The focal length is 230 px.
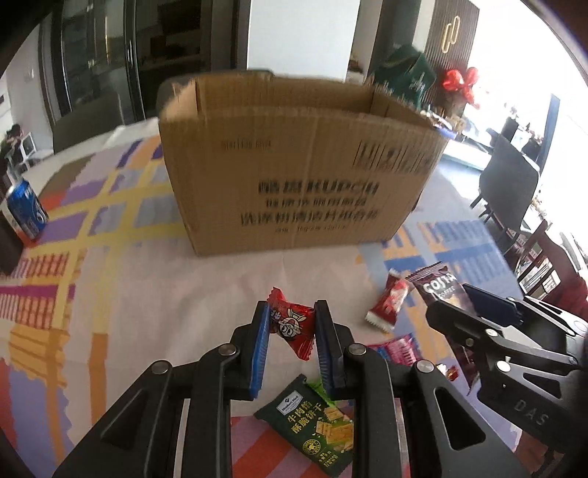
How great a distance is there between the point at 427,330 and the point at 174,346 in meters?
0.248

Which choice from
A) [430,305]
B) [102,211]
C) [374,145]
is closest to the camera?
[430,305]

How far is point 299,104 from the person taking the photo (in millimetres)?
236

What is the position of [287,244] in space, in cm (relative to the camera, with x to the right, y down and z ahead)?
(-0.4, -0.6, 23.1)

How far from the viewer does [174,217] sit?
0.257 m

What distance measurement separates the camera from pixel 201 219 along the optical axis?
179 millimetres

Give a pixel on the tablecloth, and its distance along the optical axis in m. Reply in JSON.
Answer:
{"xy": [147, 302], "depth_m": 0.187}

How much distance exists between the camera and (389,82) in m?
0.275

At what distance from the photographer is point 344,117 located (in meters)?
0.124

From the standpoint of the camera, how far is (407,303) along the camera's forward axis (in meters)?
0.215

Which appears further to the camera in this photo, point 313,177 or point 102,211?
point 102,211

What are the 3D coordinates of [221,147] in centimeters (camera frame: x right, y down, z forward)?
(-4.5, -6.6, 13.0)

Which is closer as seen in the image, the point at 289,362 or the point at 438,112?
the point at 289,362

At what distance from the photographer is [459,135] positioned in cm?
180.1

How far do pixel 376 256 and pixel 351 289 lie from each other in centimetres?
5.7

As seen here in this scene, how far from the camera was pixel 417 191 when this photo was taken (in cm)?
19.3

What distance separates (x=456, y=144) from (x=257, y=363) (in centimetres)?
285.0

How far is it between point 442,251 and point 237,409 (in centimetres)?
31.0
